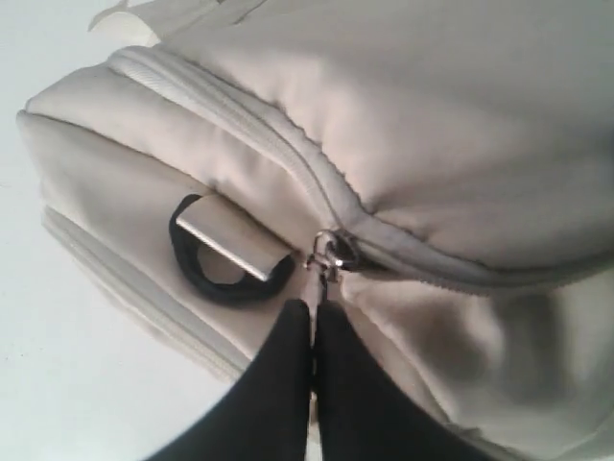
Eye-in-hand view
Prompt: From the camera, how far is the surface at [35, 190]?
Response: 45.9cm

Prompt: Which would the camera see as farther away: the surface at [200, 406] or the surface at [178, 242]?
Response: the surface at [200, 406]

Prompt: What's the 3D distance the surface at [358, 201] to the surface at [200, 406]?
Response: 29.5cm

